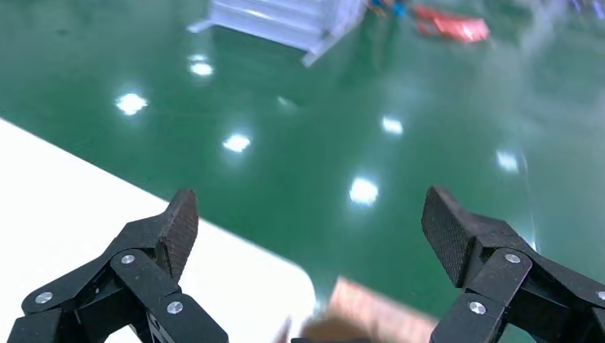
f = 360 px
Point (8, 213) is how far from point (56, 179) in centimetres? Tell me briefly.
Answer:
Going straight from point (56, 179) to point (8, 213) covers 8.1 cm.
Point (148, 201) is how far from point (66, 235) in centimetres? Tell me briefly.
Answer:
Going straight from point (66, 235) to point (148, 201) covers 12.0 cm.
Point (69, 246) is how far from point (68, 188) in centimetres? Tell me briefly.
Answer:
Going straight from point (68, 188) to point (69, 246) covers 11.2 cm.
Guess how far point (66, 235) is from the lens. (Unit: centimetres) Tell me briefly.
Answer:
Point (66, 235) sits 49.2 cm from the camera.
Need depth of point (148, 201) from the camera. (Unit: centimetres) Tell me briefly.
Answer:
Point (148, 201) is at a depth of 54.8 cm.
